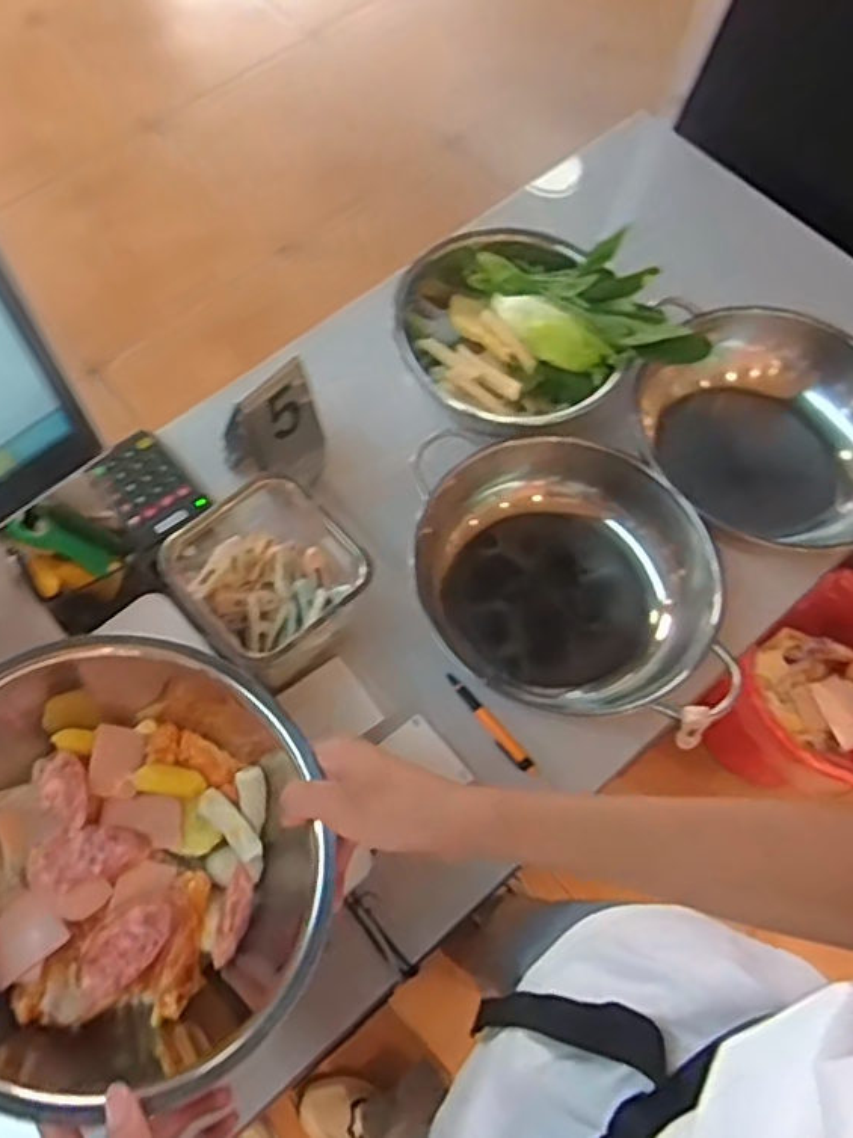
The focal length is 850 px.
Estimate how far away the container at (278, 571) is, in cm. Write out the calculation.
Edges: (202, 513), (327, 655)
Actual size across the view ≈ 18.5 cm
Apparent size = √((327 - 202)² + (655 - 513)²) = 189 px
Distance = focal length × actual size / apparent size = 850 × 18.5 / 189 = 83.2 cm
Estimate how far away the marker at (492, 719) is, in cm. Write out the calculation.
Edges: (446, 673), (534, 772)
Actual size across the view ≈ 13.4 cm
Apparent size = √((534 - 446)² + (772 - 673)²) = 132 px
Distance = focal length × actual size / apparent size = 850 × 13.4 / 132 = 86.3 cm
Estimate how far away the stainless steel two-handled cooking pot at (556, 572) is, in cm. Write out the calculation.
Edges: (415, 589), (724, 589)
Actual size across the view ≈ 31.6 cm
Apparent size = 724 - 415 = 309 px
Distance = focal length × actual size / apparent size = 850 × 31.6 / 309 = 86.9 cm
